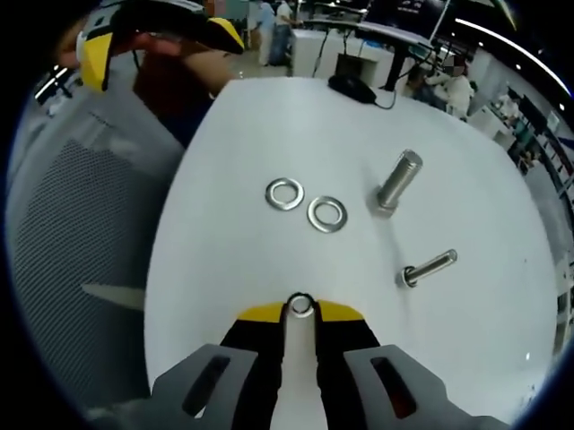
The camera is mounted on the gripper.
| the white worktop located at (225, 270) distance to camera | 14 centimetres. |
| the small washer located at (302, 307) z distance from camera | 13 centimetres. |
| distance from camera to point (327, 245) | 15 centimetres. |
